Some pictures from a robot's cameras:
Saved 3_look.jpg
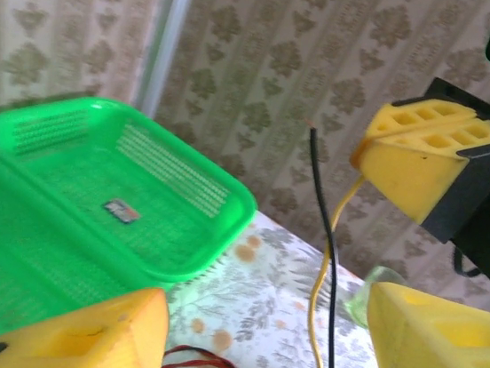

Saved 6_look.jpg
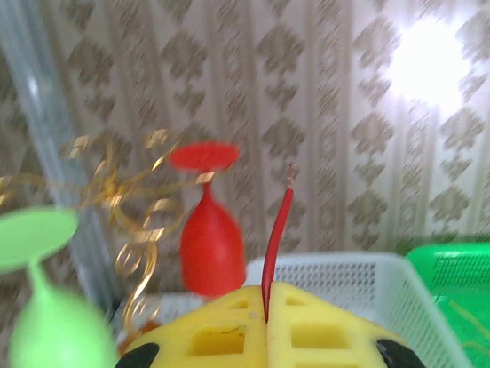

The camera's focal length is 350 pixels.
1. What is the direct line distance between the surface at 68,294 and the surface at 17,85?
~34.9 centimeters
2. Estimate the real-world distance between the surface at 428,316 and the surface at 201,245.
~31.1 centimeters
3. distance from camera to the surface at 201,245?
~39.2 centimeters
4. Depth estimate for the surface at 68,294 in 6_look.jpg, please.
~30.2 centimeters
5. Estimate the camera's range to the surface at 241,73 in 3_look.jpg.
~70.7 centimeters
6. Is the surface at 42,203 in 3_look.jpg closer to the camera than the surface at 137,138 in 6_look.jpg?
Yes
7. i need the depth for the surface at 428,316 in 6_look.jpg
~44.4 centimeters
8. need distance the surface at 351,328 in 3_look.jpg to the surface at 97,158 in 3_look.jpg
~55.5 centimeters
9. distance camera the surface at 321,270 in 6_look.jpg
~56.8 centimeters
